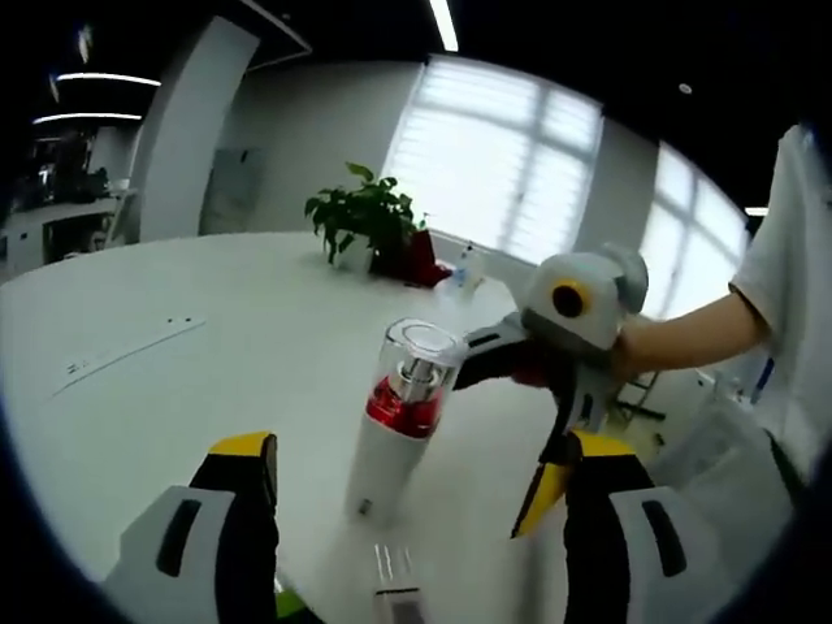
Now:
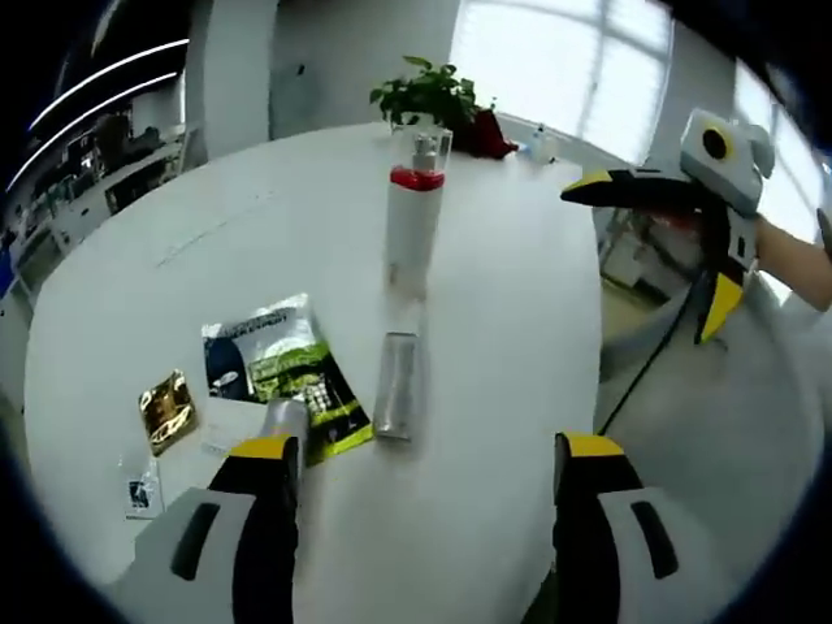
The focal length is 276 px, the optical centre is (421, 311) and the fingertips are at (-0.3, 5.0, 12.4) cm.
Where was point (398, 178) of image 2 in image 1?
[378, 413]
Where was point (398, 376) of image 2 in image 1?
out of view
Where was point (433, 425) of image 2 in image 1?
out of view
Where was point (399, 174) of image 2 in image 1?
[380, 408]
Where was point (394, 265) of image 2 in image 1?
[367, 500]
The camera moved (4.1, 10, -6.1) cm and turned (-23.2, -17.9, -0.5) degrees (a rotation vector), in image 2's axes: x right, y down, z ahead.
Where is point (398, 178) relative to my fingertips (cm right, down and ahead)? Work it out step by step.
Same point in image 1: (378, 413)
Lens distortion: too large to triangulate
Depth ≈ 19.8 cm
Right of the camera ≈ -1.8 cm
Down from the camera ≈ -10.4 cm
From the fingertips = (right, down, depth) - fingertips = (-1.8, -10.4, 19.8) - (-0.3, 5.0, 12.4) = (-1.5, -15.4, 7.4) cm
Would closing now pinch that exact spot? no
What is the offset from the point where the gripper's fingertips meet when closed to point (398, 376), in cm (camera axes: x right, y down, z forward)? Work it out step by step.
Same point in image 1: out of view, so can't triangulate
Depth ≈ 18.6 cm
Right of the camera = (x - centre x) * depth / focal length = (398 - 421) * 18.6 / 276 = -1.6 cm
Down from the camera = (y - centre y) * depth / focal length = (376 - 311) * 18.6 / 276 = 4.4 cm
From the fingertips = (right, down, depth) - fingertips = (-1.6, 4.4, 18.6) - (-0.3, 5.0, 12.4) = (-1.3, -0.6, 6.2) cm
Would closing now pinch that exact spot? no
